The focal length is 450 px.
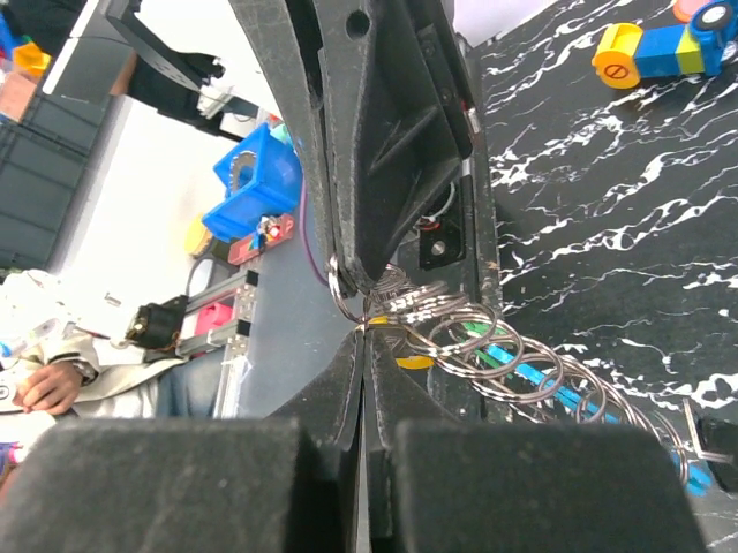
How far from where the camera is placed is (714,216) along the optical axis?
396 millimetres

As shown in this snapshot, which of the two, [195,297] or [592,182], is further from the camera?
[195,297]

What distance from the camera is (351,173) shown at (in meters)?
0.132

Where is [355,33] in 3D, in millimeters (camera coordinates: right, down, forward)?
(-4, -77, 141)

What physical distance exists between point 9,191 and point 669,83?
2.359 meters

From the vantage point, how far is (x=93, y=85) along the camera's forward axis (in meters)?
0.928

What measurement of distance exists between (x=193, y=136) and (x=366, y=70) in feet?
9.248

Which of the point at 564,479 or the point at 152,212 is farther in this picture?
the point at 152,212

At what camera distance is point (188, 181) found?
2565 mm

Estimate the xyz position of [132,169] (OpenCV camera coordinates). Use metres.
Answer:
(-1.247, -0.584, 2.356)

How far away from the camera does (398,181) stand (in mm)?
158

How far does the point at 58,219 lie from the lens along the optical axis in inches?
80.42

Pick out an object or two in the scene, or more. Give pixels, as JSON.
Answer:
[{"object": "yellow key", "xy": [415, 362]}, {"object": "keyring", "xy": [497, 347]}, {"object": "blue key", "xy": [562, 393]}]

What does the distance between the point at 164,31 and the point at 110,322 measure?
82.9 centimetres

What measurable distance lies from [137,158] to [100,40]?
1701mm

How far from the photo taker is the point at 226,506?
30 millimetres

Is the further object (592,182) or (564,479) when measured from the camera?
(592,182)

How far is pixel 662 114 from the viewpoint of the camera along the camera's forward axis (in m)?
0.459
